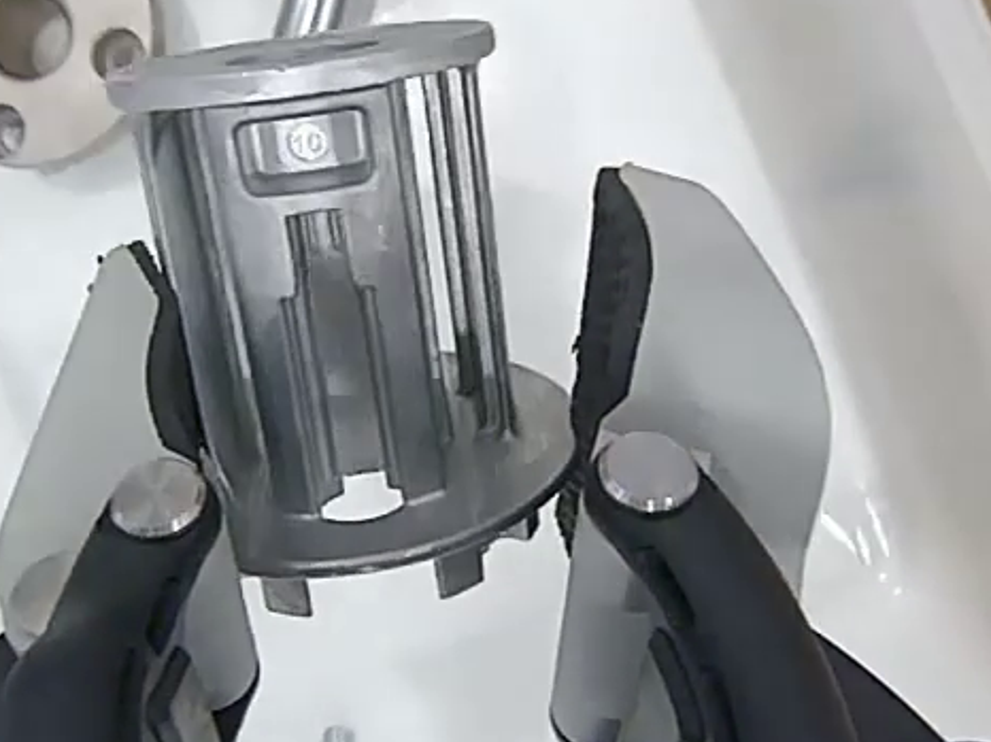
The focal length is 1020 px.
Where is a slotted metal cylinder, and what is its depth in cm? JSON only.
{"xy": [317, 186], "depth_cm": 10.4}
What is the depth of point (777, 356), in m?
0.100
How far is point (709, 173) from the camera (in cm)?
22.7
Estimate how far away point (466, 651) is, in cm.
23.0
